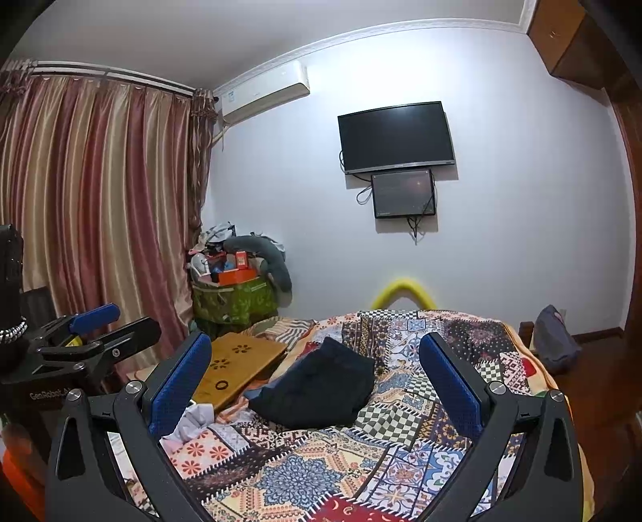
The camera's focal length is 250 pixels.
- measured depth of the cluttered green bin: 165 cm
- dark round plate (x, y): Not in the image
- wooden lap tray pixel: (236, 367)
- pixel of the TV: (395, 139)
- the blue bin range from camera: Not in frame
